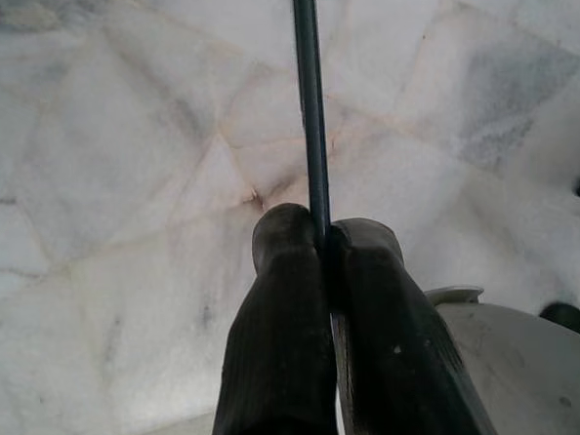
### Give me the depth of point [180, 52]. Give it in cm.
70.7

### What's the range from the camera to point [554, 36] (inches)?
25.6

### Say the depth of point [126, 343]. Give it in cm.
70.5

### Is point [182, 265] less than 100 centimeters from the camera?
Yes

